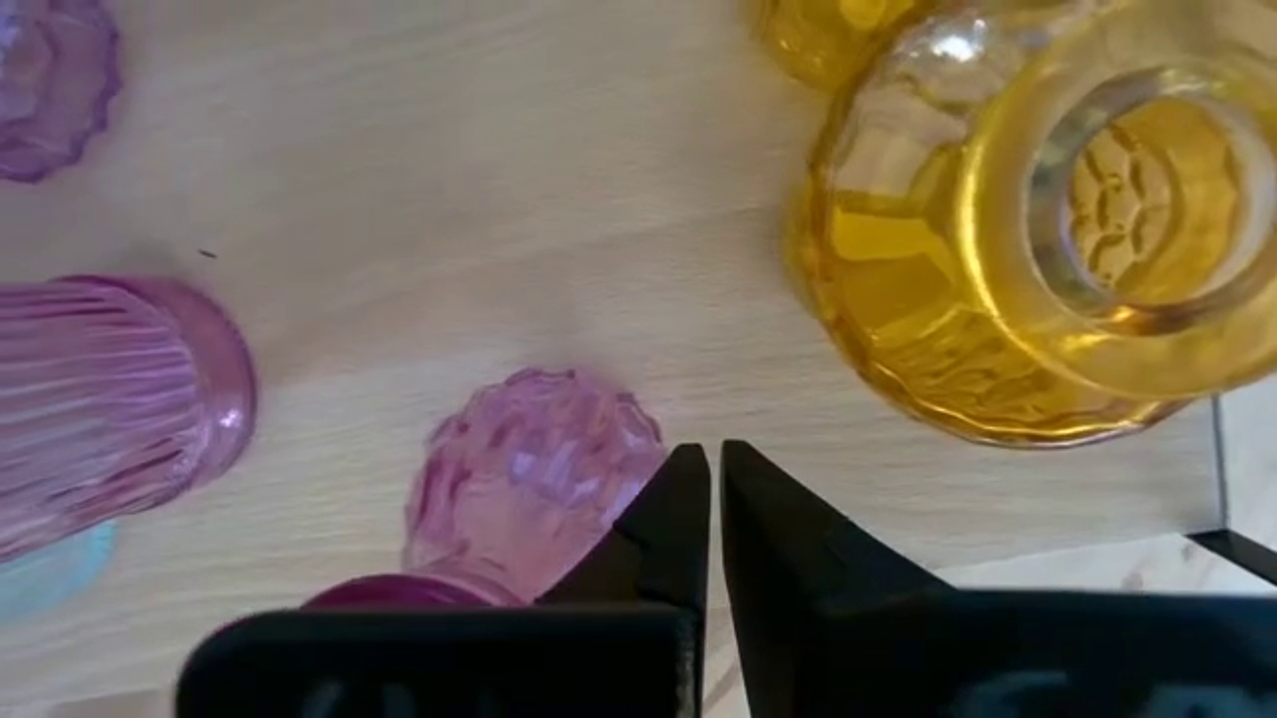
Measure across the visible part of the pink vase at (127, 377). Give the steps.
Real span: about 6.0 cm
Endpoints: (127, 280), (127, 513)
Span in the image = 513 - 280 = 233 px
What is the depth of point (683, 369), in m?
0.178
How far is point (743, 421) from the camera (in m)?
0.179
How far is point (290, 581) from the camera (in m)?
0.195
